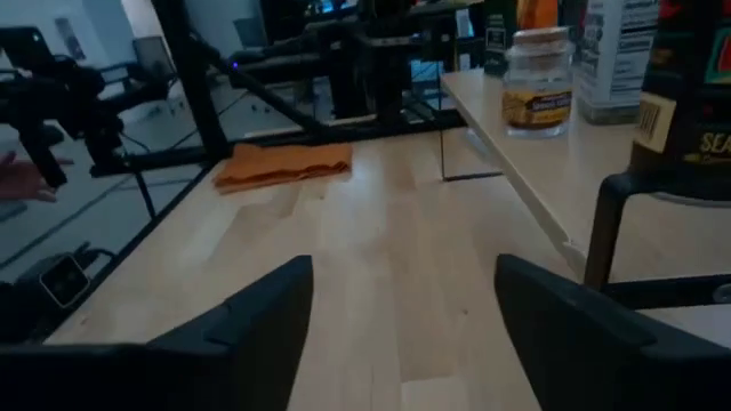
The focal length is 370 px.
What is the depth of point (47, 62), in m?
0.675
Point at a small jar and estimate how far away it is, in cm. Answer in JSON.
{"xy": [537, 81], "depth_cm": 21.9}
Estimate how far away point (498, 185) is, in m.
0.495
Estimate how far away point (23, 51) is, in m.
0.663
